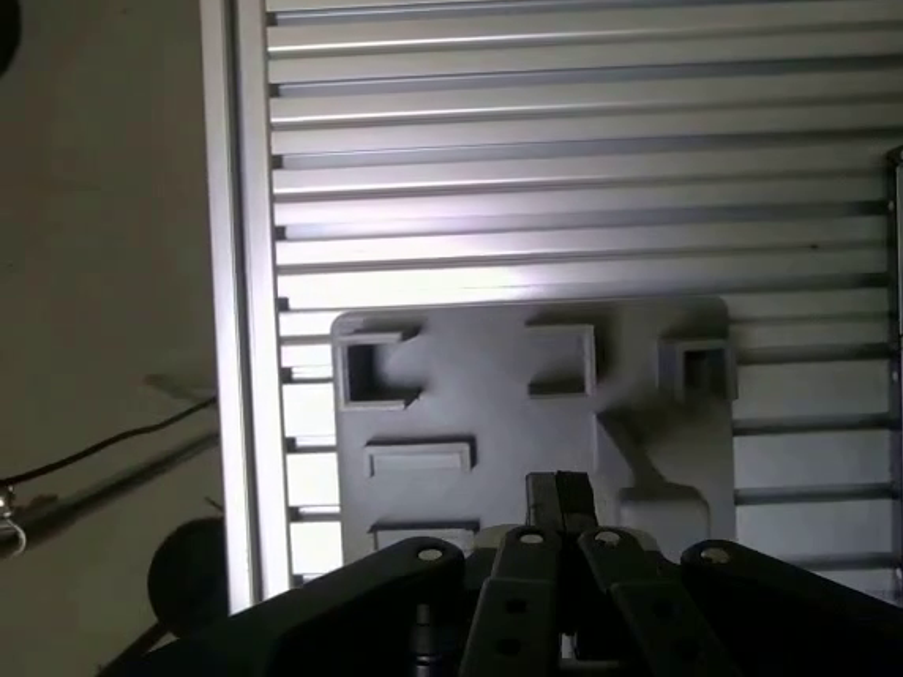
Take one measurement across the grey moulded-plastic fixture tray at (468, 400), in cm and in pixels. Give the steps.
Actual size ≈ 21.5 cm
Edge pixels: (337, 436), (730, 426)
Apparent size = √((730 - 337)² + (436 - 426)²) = 393 px
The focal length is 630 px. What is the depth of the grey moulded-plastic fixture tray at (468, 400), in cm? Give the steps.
Depth = focal length · actual size / apparent size = 630 · 21.5 / 393 = 34.5 cm
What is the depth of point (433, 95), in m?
0.344
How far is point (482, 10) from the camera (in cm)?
34.1
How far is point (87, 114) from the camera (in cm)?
116.8
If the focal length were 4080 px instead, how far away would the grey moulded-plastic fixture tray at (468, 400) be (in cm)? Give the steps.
Depth = focal length · actual size / apparent size = 4080 · 21.5 / 393 = 223.2 cm
